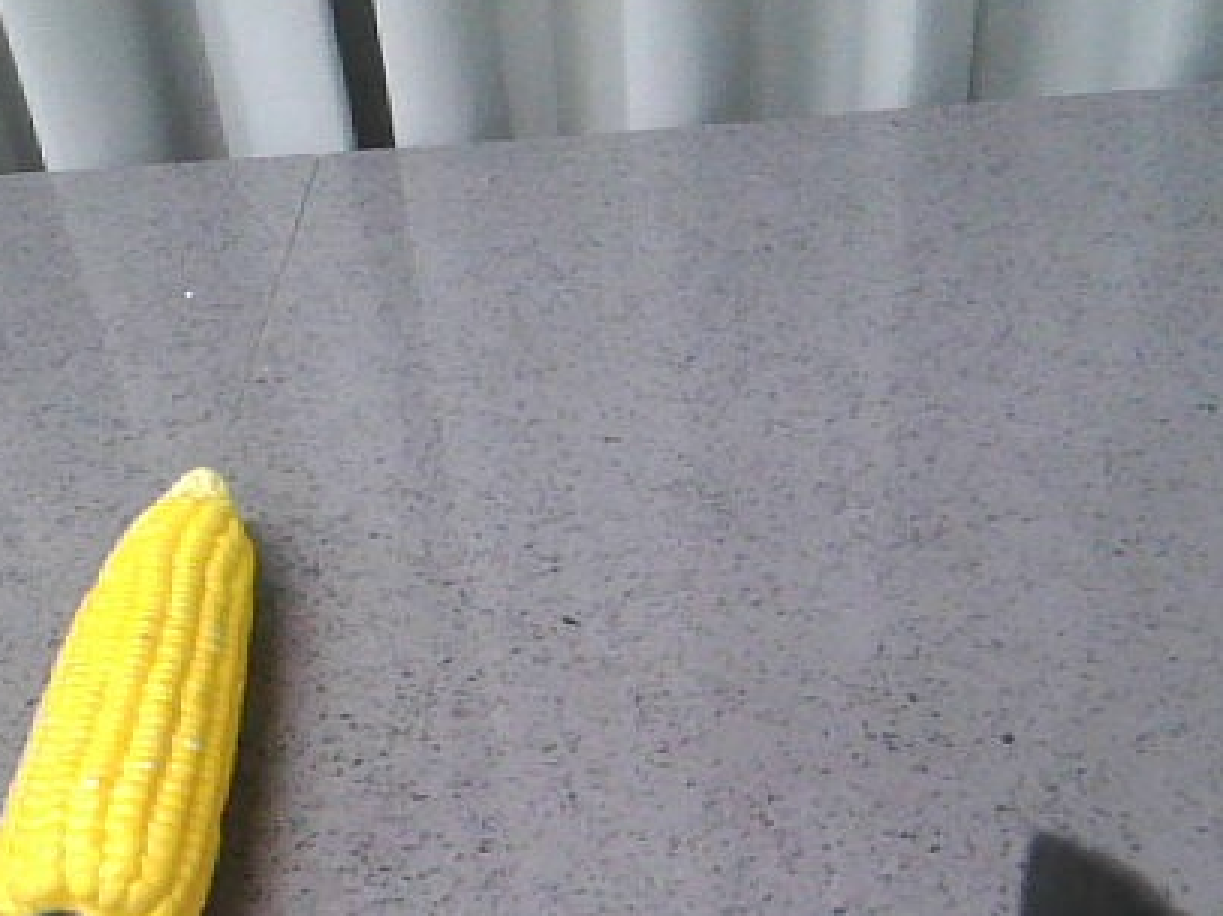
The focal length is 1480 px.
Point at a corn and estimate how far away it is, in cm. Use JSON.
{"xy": [106, 839], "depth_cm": 32.2}
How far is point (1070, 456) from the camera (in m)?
0.478
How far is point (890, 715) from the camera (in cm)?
39.5
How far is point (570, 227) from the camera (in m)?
0.637
